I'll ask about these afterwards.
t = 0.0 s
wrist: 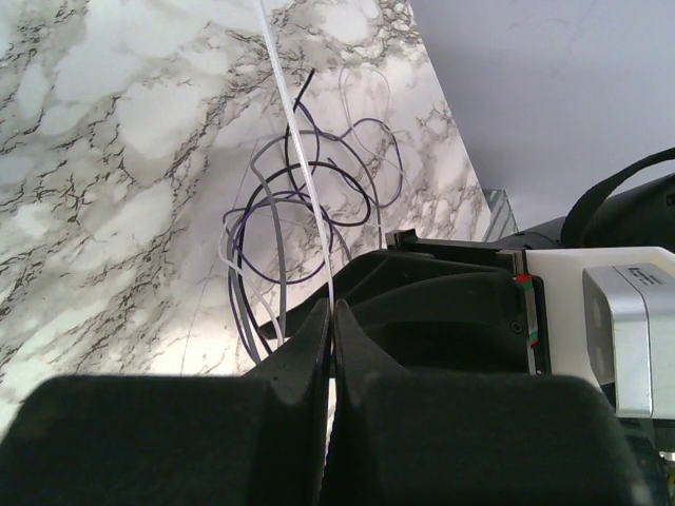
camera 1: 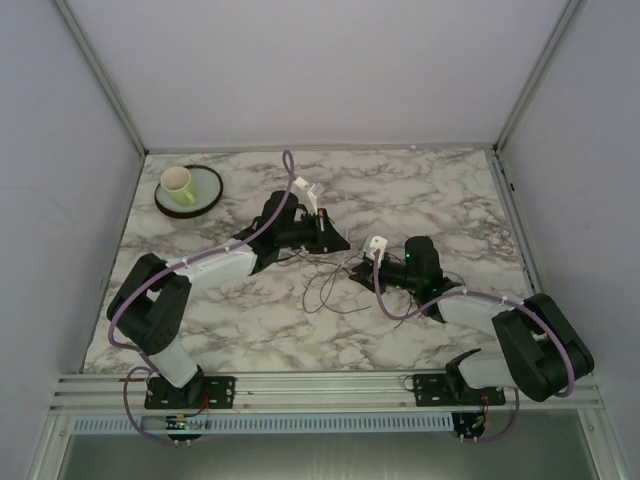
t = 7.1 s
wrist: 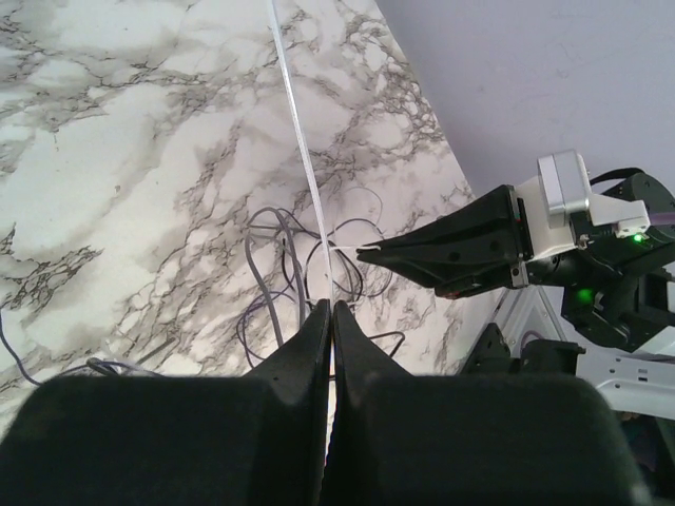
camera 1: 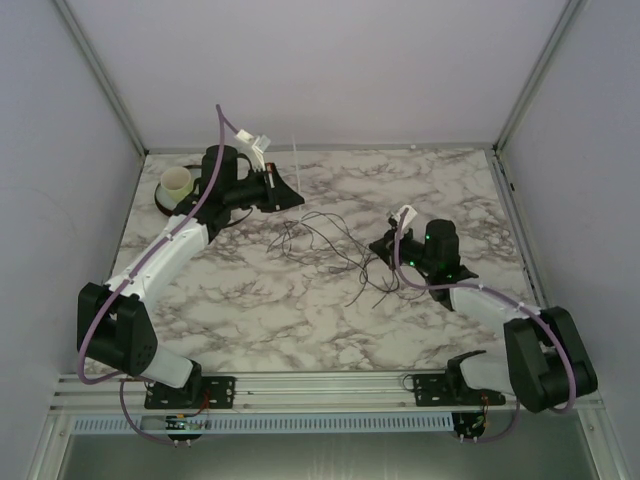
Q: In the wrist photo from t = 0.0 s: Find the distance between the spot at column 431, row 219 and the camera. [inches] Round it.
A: 20 inches
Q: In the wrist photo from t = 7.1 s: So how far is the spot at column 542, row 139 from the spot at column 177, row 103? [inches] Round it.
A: 23 inches
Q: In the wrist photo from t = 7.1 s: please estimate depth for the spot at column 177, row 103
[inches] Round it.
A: 16 inches
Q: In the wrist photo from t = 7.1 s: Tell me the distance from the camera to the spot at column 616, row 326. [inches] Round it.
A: 14 inches
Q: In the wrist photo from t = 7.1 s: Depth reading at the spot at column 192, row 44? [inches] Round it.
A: 16 inches
